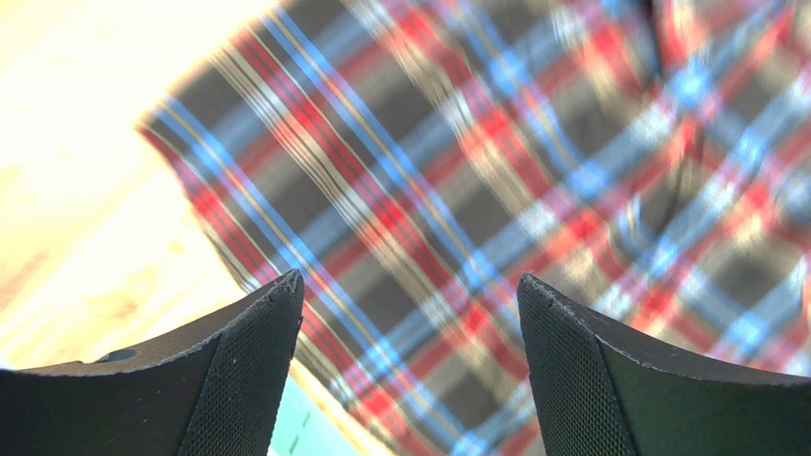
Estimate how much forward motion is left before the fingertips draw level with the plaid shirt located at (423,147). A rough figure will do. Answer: about 8 inches
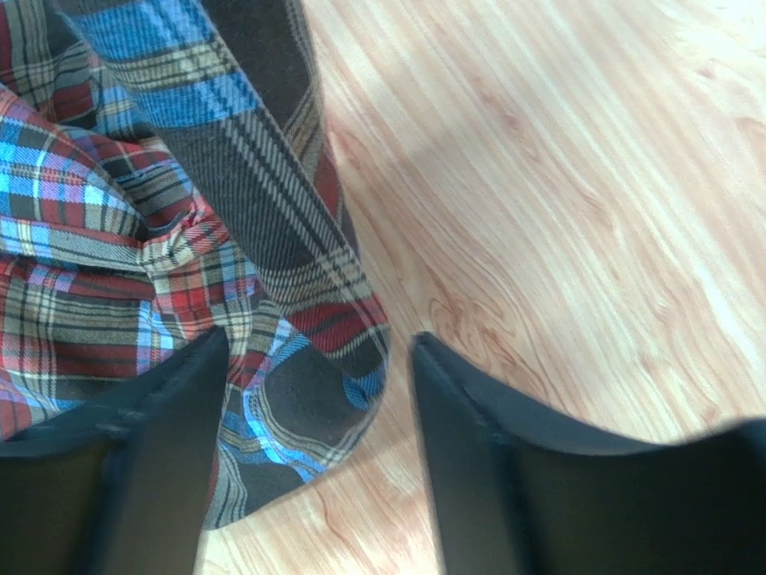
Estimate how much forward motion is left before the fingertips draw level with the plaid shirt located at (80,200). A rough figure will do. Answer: about 4 inches
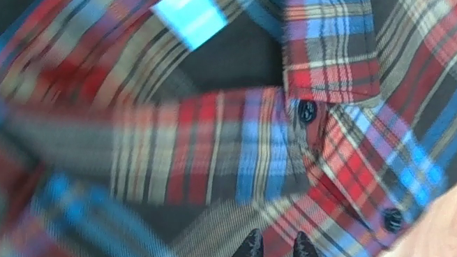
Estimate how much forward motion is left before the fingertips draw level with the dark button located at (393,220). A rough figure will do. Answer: about 2 inches
